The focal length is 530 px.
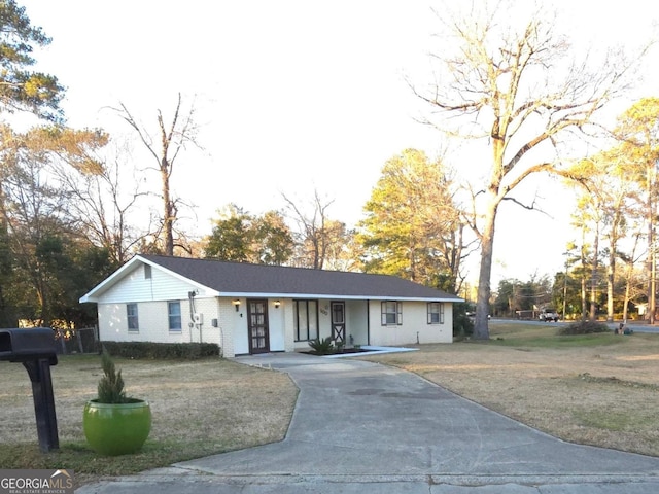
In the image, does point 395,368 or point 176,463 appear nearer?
point 176,463

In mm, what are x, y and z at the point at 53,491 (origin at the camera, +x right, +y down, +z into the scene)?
(-2441, 2159, 4645)

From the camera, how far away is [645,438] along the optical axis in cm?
636

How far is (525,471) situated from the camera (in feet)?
16.8

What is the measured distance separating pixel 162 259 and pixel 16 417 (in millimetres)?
12832

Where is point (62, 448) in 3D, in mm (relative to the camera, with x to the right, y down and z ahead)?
(-2881, 2170, 5672)

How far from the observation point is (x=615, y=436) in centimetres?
645

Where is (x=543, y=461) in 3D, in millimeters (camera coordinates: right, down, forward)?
(2218, 2229, 5461)

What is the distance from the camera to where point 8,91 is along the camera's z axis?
2183 centimetres

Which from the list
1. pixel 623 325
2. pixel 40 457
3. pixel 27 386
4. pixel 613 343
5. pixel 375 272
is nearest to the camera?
pixel 40 457

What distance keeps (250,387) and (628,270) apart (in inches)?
2022

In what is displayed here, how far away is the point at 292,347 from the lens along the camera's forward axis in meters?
20.9

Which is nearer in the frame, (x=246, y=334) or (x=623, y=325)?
(x=246, y=334)

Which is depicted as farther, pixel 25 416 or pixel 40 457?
pixel 25 416

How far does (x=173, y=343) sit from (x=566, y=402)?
13957mm

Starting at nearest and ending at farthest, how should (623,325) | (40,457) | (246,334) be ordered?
(40,457) < (246,334) < (623,325)

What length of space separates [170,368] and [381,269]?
108 ft

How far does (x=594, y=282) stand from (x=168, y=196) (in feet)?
108

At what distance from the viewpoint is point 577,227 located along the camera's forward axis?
1933 inches

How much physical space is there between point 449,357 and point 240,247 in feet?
70.9

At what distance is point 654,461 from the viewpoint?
5449 millimetres

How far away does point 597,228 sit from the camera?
4244 centimetres

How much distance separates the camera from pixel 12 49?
846 inches
